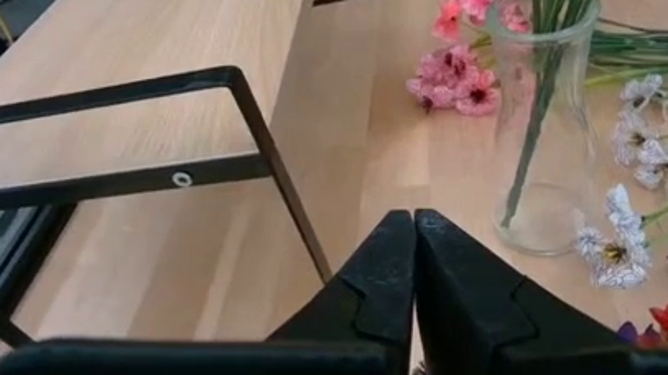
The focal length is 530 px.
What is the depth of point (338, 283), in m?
0.07
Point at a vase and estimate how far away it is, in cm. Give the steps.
Pixel: (543, 135)
Opposite edges: (497, 122), (588, 120)
Apparent span = √((588 - 497)² + (122 - 120)²) = 91 px
True span ≈ 4.3 cm
Depth = focal length × true span / apparent span = 530 × 4.3 / 91 = 25.0 cm
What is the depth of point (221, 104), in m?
0.23
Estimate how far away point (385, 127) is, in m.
0.42
